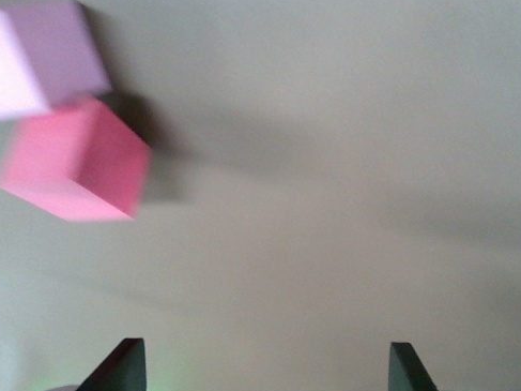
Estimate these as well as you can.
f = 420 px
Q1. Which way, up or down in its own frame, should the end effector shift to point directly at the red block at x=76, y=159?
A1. Up.

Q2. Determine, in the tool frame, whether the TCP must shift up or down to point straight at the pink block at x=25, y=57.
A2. Up.

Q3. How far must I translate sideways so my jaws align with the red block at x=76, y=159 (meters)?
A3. 0.125 meters left.

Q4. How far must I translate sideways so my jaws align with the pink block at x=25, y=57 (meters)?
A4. 0.146 meters left.

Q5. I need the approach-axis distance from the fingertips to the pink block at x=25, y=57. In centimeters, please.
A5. 8.6 centimeters.

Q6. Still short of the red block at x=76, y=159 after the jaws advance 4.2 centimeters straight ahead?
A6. Yes.

